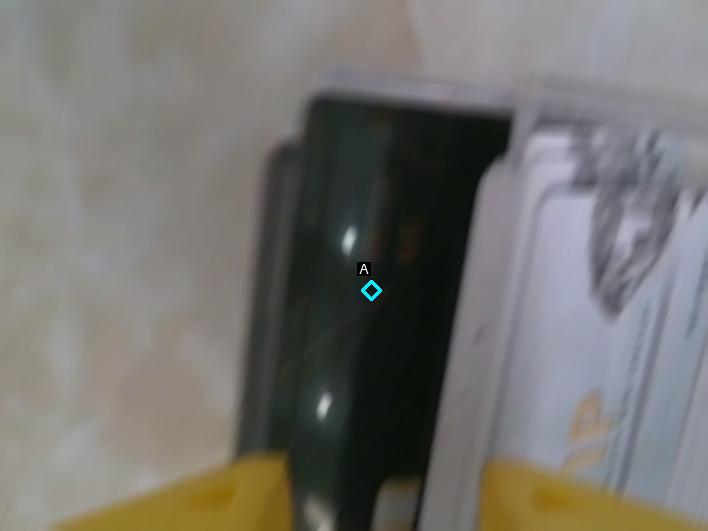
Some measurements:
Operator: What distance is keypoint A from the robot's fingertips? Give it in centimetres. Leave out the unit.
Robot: 3.9
